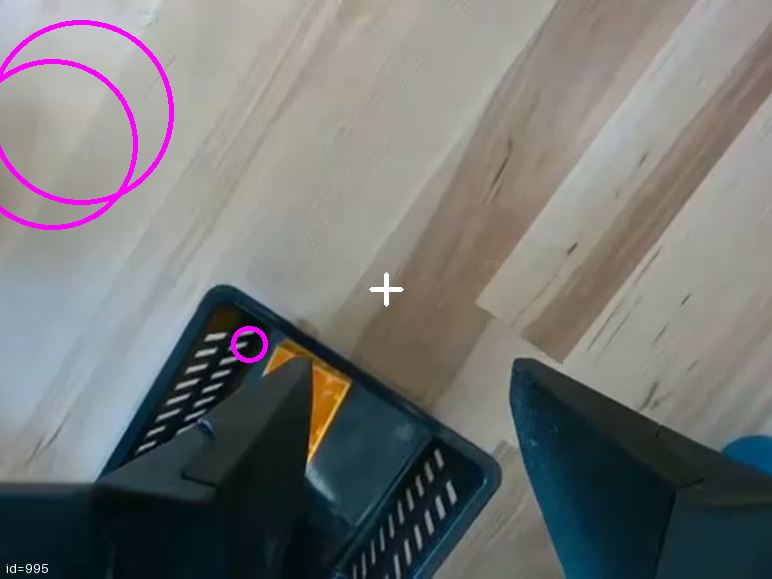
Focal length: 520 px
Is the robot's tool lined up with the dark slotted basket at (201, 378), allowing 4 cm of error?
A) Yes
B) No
B)
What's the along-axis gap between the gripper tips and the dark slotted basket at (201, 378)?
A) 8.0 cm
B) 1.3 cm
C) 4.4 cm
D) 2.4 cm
A)
